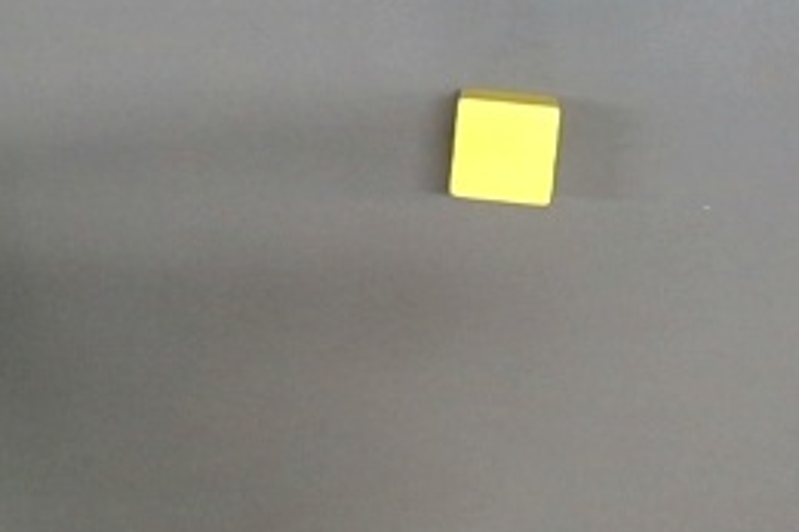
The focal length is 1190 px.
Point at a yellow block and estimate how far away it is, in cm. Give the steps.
Location: (505, 130)
Edge pixels: (500, 202), (510, 95)
Apparent span = sqrt((510 - 500)^2 + (202 - 95)^2) = 107 px
Physical span: about 5.2 cm
Depth = focal length * physical span / apparent span = 1190 * 5.2 / 107 = 57.8 cm
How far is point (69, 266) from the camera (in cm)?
64.2
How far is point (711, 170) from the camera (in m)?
0.630
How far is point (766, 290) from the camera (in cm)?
64.0
